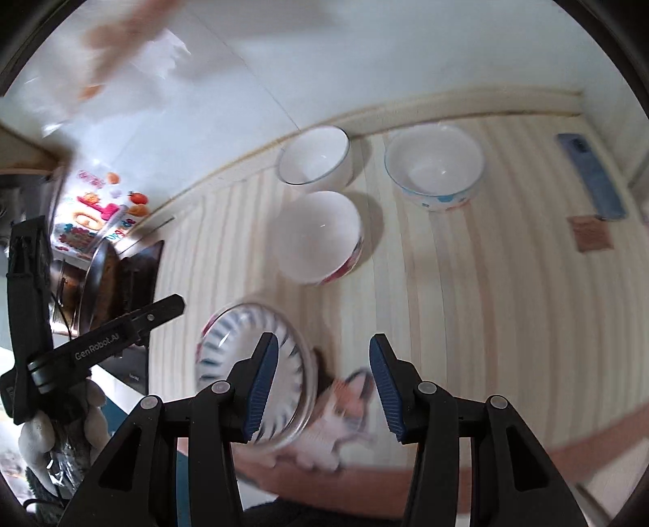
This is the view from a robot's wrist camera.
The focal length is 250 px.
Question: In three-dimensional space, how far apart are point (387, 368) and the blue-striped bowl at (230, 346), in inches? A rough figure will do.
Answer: 12

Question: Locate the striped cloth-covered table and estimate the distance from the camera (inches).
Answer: (506, 304), 8 inches

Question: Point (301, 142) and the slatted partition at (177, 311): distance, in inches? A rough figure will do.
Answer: not in frame

